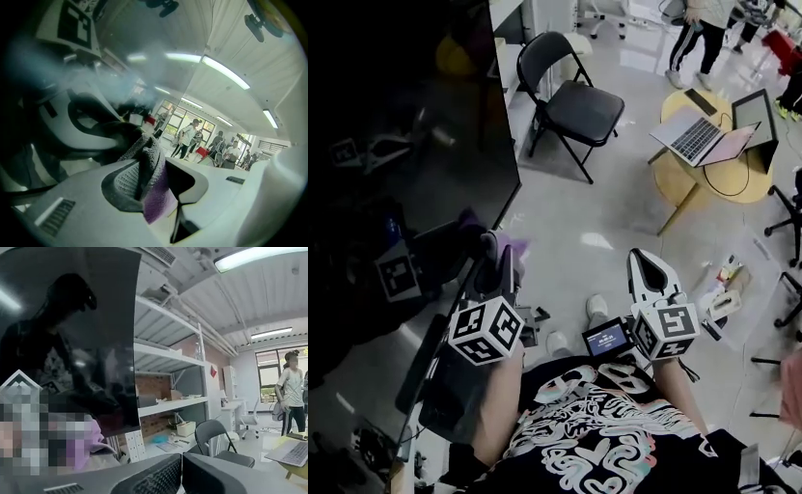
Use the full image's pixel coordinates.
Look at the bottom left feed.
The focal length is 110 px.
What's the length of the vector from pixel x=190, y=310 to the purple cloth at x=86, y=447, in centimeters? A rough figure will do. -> It's about 226 centimeters.
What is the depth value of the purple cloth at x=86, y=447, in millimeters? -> The purple cloth at x=86, y=447 sits about 176 millimeters away.
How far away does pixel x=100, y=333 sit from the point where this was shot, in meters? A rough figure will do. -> 0.31 meters.
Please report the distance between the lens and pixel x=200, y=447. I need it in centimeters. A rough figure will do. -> Roughly 78 centimeters.
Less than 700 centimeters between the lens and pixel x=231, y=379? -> Yes.
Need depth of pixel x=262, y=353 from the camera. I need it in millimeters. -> I'd estimate 3584 millimeters.
